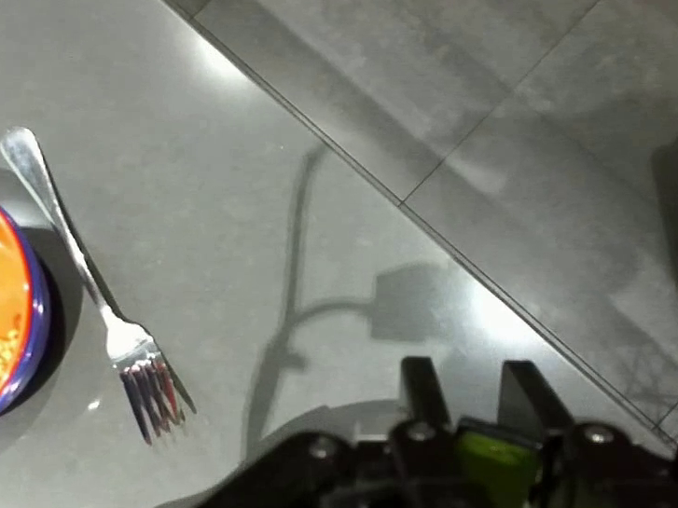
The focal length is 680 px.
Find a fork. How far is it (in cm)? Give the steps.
Pixel: (74, 246)
Endpoints: (23, 128), (172, 428)
Span in pixels = √((172 − 23)² + (428 − 128)²) = 335 px
True span ≈ 19.3 cm
Distance = focal length × true span ÷ span in pixels = 680 × 19.3 ÷ 335 = 39.2 cm
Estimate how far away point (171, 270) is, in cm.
36.9
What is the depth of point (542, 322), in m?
1.230
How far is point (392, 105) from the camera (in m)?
1.307
